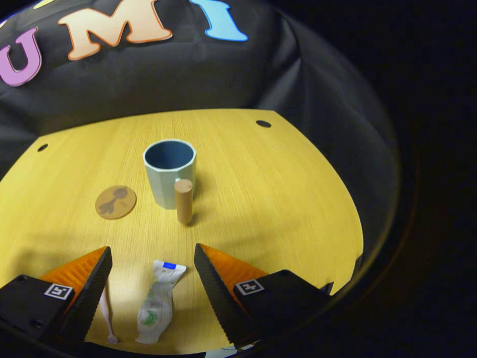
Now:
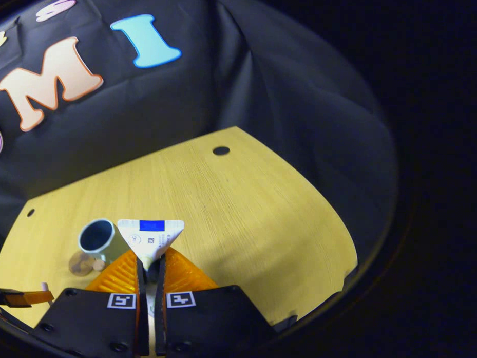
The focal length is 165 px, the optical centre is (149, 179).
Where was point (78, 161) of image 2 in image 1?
[117, 101]
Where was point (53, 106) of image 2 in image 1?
[114, 43]
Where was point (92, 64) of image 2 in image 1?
[165, 21]
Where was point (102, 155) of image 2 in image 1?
[145, 101]
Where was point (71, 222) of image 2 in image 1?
[99, 158]
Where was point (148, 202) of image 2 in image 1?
[197, 147]
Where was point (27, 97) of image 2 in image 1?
[88, 32]
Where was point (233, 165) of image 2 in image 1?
[276, 138]
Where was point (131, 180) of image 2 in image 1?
[174, 127]
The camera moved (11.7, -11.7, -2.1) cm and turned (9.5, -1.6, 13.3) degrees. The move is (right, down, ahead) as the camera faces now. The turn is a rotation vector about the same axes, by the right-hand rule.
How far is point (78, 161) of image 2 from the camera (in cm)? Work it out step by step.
Same point in image 1: (117, 101)
Lens distortion: too large to triangulate
Estimated depth ~ 60.8 cm
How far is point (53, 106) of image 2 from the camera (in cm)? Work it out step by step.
Same point in image 1: (114, 43)
Lens distortion: too large to triangulate
Estimated depth ~ 44.4 cm
